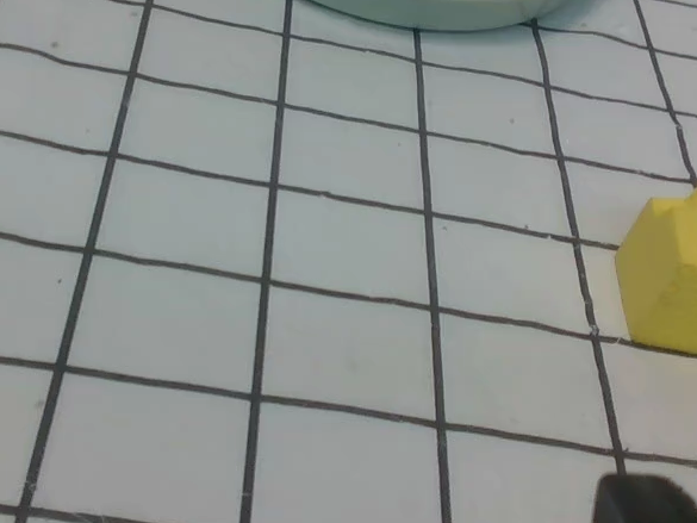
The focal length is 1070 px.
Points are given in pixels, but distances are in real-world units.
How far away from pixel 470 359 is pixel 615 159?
117 mm

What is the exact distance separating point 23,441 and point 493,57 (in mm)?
231

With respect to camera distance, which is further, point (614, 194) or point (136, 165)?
point (614, 194)

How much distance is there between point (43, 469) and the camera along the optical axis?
0.742ft

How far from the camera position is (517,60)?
1.290ft

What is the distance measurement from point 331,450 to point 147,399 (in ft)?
0.146

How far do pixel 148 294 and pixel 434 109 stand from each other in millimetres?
134

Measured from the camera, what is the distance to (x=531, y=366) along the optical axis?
286mm

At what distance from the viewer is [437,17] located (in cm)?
38.7

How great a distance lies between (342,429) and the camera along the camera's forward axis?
0.255m

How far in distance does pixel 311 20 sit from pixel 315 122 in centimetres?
5.7

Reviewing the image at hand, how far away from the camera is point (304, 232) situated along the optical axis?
299mm

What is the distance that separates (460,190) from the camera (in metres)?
0.332

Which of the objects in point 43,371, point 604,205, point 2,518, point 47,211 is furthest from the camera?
point 604,205

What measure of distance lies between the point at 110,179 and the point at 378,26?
134mm

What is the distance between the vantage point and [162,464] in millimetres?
235

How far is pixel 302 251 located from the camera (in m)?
0.294

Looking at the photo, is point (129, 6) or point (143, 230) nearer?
point (143, 230)

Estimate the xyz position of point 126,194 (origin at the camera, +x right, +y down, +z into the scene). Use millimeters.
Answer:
(-60, -18, 291)

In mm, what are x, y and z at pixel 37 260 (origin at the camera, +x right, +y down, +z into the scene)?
(-78, 0, 266)

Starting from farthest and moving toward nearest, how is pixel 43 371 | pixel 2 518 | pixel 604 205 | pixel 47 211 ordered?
pixel 604 205 → pixel 47 211 → pixel 43 371 → pixel 2 518

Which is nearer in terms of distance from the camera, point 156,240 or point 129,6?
point 156,240

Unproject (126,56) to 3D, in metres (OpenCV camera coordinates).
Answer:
(-0.069, -0.064, 0.334)
